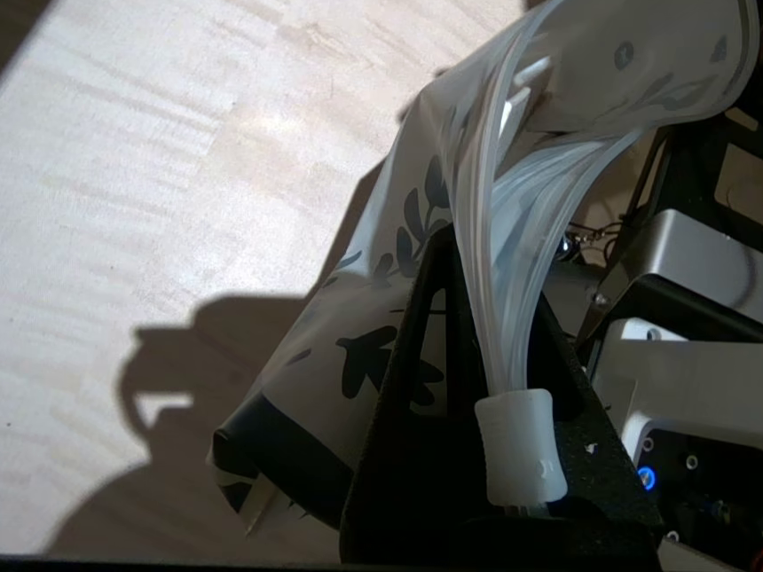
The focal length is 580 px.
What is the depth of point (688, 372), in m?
0.320
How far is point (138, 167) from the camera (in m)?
0.229
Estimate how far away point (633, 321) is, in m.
0.402
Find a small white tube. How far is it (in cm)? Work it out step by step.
Position in the image: (513, 413)
Endpoints: (510, 392), (530, 506)
Size in the image = sqrt((530 - 510)**2 + (506 - 392)**2) = 116 px
Real size ~ 1.2 cm
Distance = focal length * real size / size in the image = 580 * 1.2 / 116 = 6.0 cm
